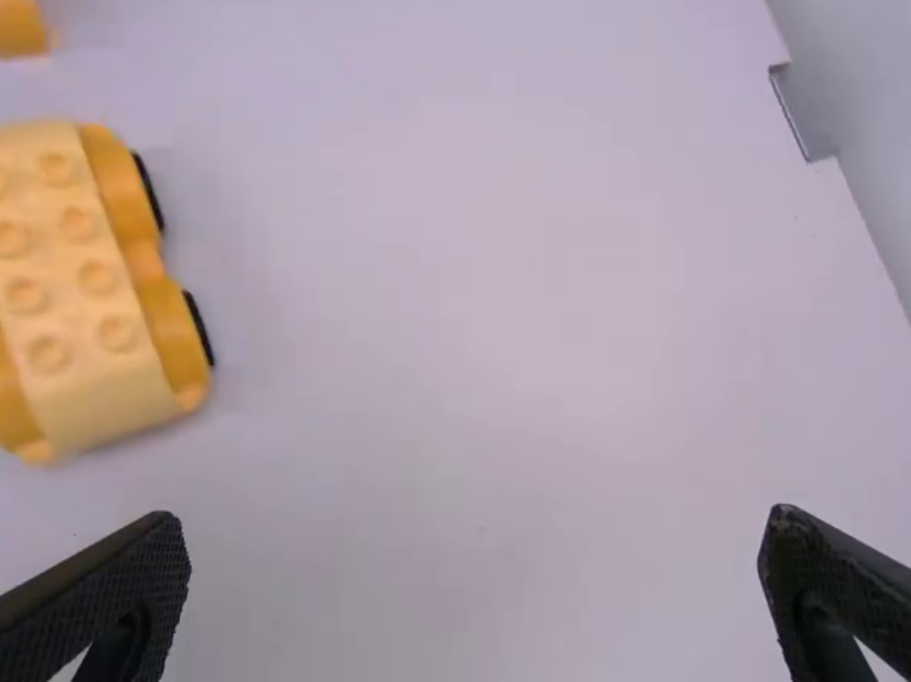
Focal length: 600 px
Estimate the camera's range to the car seen at (78, 288).
15.6 centimetres
Does the car seen at (78, 288) lie on the left-hand or right-hand side of the gripper?
left
how far is the car seen at (78, 288) off the gripper line vertically in the hand cam
up: 1.3 centimetres
